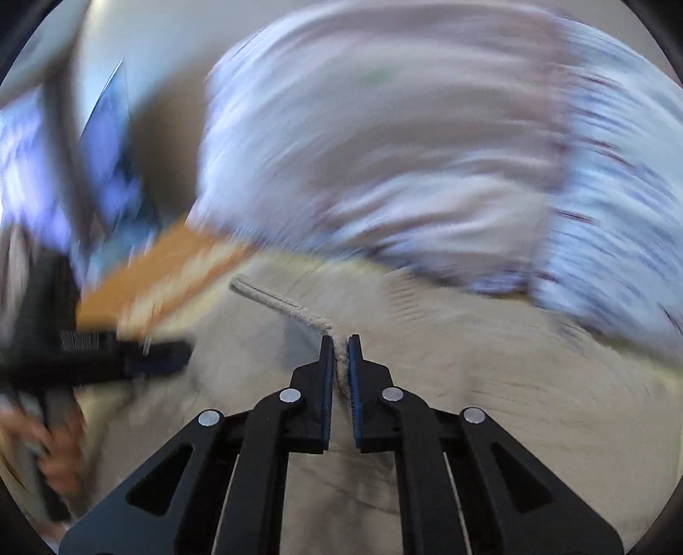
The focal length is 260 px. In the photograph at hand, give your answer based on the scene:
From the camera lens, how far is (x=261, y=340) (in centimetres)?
20.3

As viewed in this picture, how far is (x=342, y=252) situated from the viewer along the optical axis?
31.3 centimetres

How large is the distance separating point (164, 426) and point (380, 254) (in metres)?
0.269

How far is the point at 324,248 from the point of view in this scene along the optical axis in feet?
1.074

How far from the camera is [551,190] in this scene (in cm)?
19.1

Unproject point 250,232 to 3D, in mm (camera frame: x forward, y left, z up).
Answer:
(384, 140, 69)

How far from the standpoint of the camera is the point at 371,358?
0.626ft

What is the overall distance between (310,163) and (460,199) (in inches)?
6.07

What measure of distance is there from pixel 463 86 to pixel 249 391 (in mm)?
306

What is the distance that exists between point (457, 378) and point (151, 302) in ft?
1.138

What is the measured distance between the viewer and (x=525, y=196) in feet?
0.643

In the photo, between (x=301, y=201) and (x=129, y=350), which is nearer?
(x=129, y=350)

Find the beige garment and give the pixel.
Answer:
[307,316]

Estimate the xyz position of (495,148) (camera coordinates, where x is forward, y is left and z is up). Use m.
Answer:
(0.194, -0.145, 0.121)

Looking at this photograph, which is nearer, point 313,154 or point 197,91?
point 313,154

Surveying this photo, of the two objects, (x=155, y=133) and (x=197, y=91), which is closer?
(x=197, y=91)

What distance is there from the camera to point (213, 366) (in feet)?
0.597

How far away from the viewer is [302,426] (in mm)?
71
